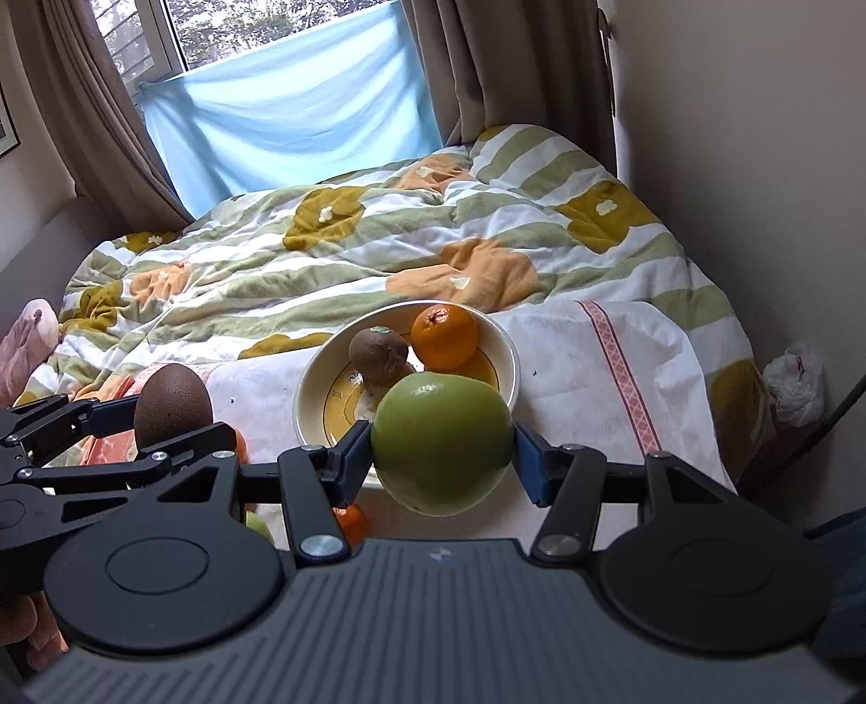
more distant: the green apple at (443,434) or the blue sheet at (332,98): the blue sheet
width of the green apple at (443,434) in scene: 1.7 inches
